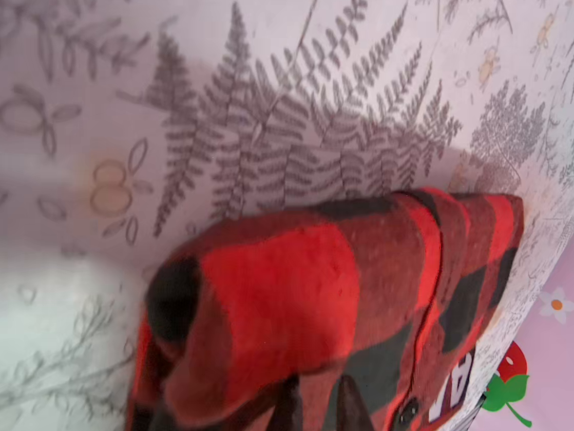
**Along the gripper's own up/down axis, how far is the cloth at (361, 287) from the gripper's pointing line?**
Up: 1.9 cm.

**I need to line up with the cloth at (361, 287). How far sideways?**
Right: 1.2 cm.

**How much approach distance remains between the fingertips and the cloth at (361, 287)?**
1.8 cm.

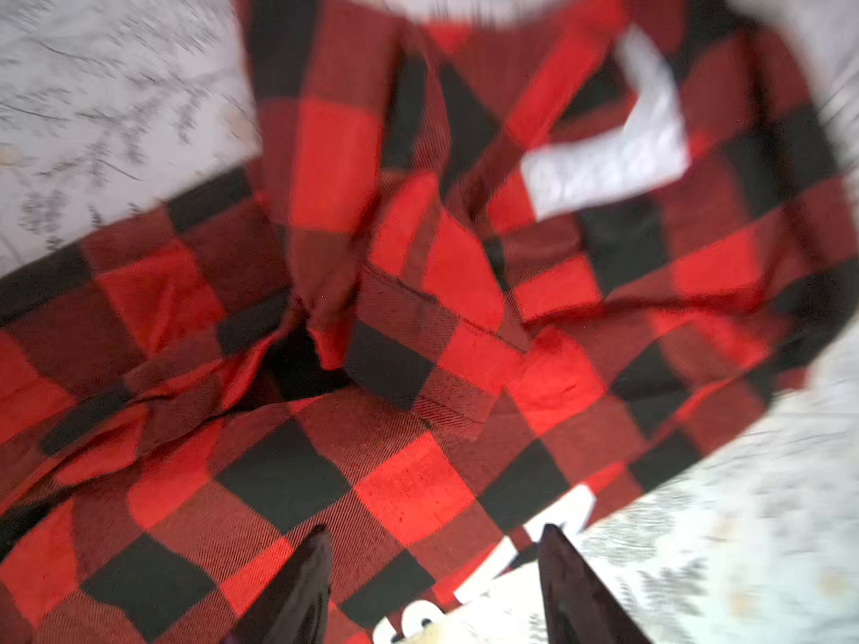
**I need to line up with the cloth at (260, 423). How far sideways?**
Left: 7.4 cm.

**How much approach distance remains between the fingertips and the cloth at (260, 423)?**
6.1 cm.

